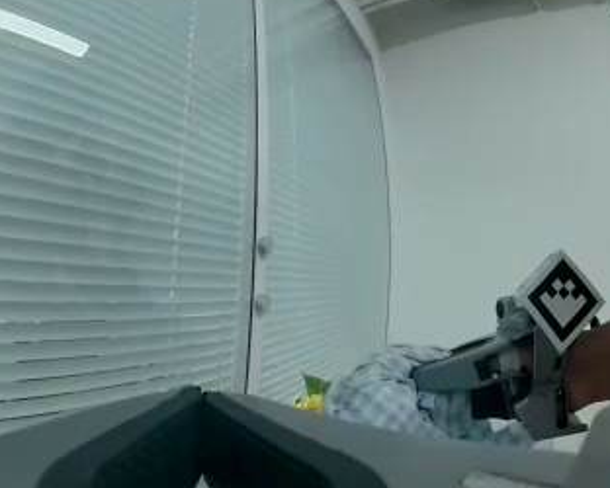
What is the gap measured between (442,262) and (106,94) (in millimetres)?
1630

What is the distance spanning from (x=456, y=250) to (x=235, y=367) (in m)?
1.410

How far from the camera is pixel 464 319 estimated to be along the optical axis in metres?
1.504

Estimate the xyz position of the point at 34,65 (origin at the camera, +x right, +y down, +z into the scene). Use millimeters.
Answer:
(-293, -221, 214)

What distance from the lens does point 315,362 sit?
2.600 ft

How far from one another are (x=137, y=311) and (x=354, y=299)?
82.9 centimetres

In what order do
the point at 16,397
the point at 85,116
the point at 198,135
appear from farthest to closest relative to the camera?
the point at 198,135
the point at 85,116
the point at 16,397

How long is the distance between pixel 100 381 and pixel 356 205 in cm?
99.2

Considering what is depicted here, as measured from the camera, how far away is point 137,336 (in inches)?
13.31

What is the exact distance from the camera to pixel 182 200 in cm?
41.8

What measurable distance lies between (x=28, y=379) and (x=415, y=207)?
1.755 metres

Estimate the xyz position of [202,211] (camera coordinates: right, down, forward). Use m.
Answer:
(-0.162, -0.054, 0.454)

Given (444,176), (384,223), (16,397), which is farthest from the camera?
(444,176)

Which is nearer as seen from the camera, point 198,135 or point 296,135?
point 198,135

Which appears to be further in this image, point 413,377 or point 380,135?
point 380,135

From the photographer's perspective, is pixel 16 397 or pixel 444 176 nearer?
pixel 16 397

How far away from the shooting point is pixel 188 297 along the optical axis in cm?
42.2

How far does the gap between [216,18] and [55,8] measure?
34.6 centimetres

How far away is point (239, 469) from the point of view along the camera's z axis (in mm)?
79

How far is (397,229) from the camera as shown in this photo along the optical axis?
5.499ft

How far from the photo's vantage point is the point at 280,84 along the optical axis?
69.9cm

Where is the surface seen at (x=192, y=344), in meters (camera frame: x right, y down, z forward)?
(-0.169, 0.161, 0.425)

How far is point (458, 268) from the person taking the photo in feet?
5.100
